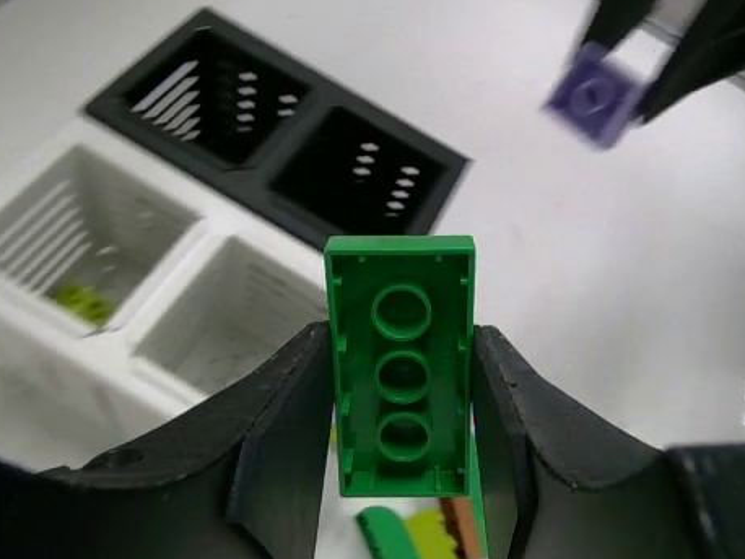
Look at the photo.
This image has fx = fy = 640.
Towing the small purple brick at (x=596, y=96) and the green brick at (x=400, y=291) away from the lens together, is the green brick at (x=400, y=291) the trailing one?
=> Yes.
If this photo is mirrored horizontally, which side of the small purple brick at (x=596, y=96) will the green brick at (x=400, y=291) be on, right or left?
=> Right.
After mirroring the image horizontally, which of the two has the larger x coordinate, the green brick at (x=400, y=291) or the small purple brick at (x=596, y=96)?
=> The green brick.
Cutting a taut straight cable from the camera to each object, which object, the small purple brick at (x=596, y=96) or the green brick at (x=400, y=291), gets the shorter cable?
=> The green brick.
